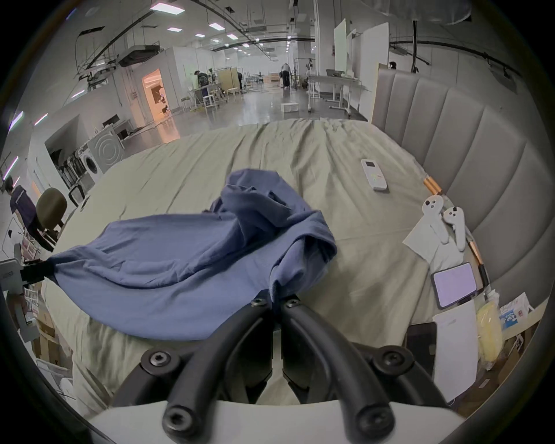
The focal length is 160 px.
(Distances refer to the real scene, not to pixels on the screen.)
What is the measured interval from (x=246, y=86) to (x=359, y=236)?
7393mm

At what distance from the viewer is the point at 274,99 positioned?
3.687m

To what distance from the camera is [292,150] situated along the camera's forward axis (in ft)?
1.720

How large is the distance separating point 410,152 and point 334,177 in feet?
1.410

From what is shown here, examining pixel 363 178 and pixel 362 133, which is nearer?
pixel 363 178

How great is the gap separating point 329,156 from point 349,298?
0.425 metres

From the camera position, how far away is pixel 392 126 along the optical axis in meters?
0.555

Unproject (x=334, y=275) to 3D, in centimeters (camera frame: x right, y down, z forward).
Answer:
(9.4, 8.9, 25.6)

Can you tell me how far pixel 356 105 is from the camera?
2.512 meters

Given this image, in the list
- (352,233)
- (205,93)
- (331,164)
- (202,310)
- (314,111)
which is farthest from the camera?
(205,93)

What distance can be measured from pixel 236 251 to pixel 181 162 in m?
0.530

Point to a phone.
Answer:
(454, 284)

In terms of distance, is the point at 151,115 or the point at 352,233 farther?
the point at 151,115

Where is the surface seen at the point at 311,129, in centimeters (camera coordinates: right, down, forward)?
(15.4, -42.4, 66.1)

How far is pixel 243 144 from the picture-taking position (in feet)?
1.945

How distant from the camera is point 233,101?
13.386 feet

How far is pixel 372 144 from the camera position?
21.71 inches

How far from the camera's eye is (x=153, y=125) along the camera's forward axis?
4222mm
